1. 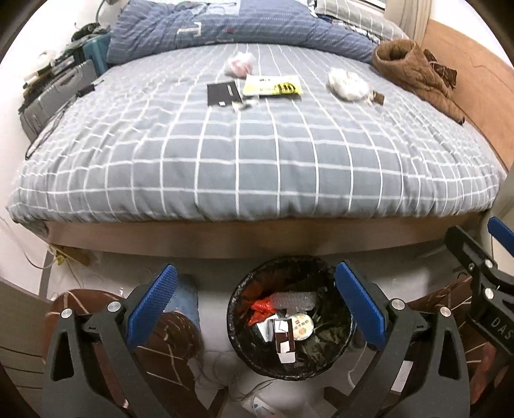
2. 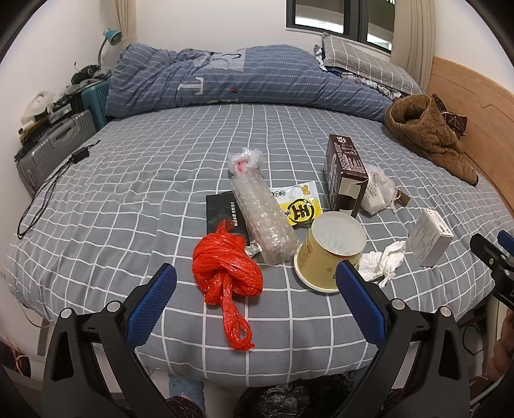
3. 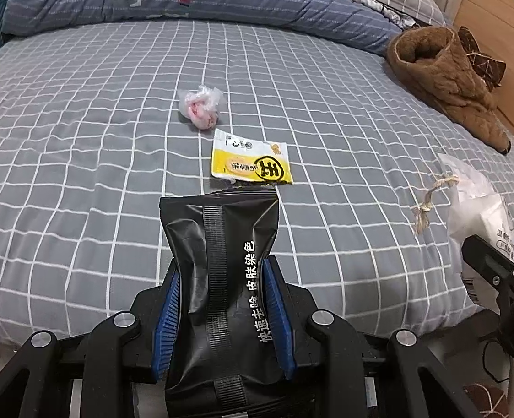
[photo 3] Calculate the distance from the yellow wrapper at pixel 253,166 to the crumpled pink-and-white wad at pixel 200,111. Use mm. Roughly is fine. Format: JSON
{"value_mm": 112}
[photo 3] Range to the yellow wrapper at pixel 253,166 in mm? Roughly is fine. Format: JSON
{"value_mm": 371}
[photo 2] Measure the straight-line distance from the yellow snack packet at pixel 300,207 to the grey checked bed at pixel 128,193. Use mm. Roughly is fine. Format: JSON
{"value_mm": 331}
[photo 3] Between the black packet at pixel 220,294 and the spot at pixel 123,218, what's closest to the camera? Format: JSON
{"value": "black packet at pixel 220,294"}
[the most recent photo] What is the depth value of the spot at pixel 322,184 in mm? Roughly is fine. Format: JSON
{"value_mm": 387}
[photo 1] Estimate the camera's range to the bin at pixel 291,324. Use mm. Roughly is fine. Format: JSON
{"value_mm": 404}
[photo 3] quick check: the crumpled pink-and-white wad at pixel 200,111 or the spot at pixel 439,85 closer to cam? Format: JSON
{"value": "crumpled pink-and-white wad at pixel 200,111"}
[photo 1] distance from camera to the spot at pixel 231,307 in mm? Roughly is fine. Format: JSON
{"value_mm": 369}
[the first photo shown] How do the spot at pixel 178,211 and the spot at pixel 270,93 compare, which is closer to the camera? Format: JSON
{"value": "spot at pixel 178,211"}
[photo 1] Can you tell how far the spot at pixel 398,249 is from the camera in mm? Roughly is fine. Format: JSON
{"value_mm": 697}
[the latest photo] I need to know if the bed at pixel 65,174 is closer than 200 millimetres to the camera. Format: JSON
{"value": false}
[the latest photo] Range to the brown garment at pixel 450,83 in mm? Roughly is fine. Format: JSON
{"value_mm": 607}
